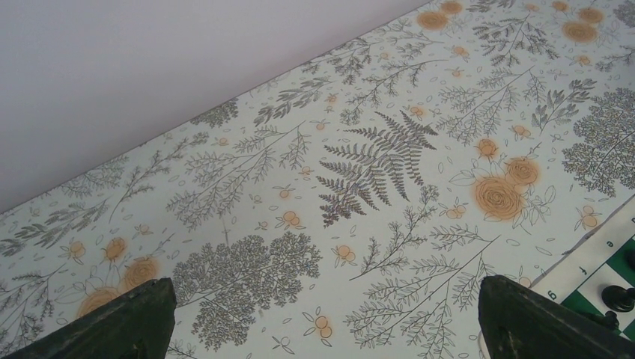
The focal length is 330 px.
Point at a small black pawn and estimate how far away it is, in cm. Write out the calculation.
Position in the image: (618, 297)
Edges: (618, 286), (618, 311)
Size in pixels = 311 - 286 = 25 px
Physical size ~ 1.9 cm
Depth = focal length * physical size / size in pixels = 330 * 1.9 / 25 = 25.1 cm
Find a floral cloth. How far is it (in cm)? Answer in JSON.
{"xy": [409, 171], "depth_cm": 31.9}
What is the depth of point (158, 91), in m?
0.34
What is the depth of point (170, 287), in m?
0.10
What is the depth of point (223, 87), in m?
0.38
